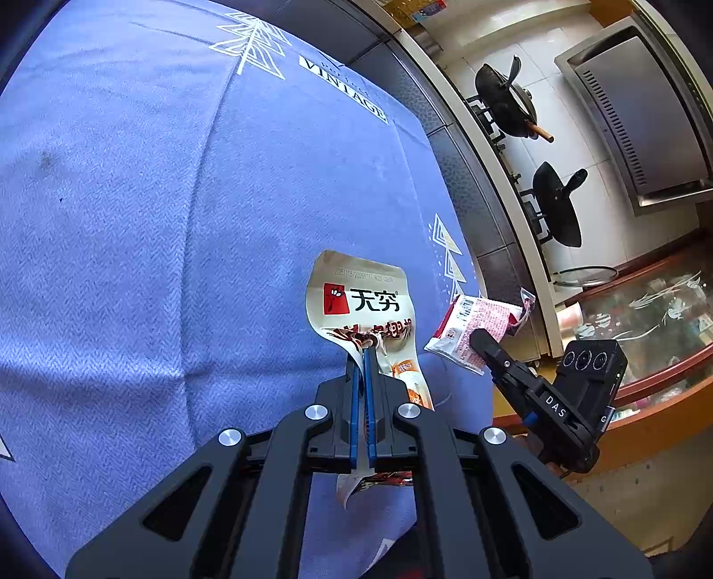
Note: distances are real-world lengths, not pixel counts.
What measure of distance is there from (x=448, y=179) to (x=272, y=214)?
66.2 cm

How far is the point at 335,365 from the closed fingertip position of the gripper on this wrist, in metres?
0.042

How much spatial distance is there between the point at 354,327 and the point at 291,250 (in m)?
0.068

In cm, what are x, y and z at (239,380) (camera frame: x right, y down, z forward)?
(-5.8, 4.2, 11.9)

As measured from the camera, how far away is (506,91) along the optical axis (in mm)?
581

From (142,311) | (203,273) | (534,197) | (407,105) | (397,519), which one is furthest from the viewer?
(534,197)

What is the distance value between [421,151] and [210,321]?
1.440ft

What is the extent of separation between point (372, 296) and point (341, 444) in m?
0.086

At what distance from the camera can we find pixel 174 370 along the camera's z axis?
95mm

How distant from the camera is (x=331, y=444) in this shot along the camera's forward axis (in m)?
0.067

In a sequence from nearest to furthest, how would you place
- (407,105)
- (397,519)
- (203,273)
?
(203,273) → (397,519) → (407,105)

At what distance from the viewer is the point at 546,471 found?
0.046 metres

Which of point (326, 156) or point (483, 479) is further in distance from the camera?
point (326, 156)

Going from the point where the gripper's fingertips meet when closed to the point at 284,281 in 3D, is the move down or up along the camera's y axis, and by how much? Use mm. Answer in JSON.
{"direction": "up", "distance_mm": 41}

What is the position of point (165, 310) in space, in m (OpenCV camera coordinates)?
(-0.085, 0.008, 0.099)

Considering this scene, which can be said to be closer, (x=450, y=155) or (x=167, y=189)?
(x=167, y=189)

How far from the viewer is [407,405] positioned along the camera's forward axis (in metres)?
0.078

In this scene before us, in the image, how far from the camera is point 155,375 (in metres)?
0.088

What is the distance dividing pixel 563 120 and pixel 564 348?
97.1 centimetres

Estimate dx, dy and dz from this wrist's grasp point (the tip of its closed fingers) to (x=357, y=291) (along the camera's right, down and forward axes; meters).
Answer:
(-0.001, -0.035, 0.006)

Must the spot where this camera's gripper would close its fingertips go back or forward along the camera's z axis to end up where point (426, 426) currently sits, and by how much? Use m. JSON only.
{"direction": "back", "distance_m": 0.062}

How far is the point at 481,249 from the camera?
0.706 metres

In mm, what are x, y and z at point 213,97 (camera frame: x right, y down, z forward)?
(-102, -138, 137)

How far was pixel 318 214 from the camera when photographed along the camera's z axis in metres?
0.191

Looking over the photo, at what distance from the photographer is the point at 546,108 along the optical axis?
2.580ft

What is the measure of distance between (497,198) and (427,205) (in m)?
0.413
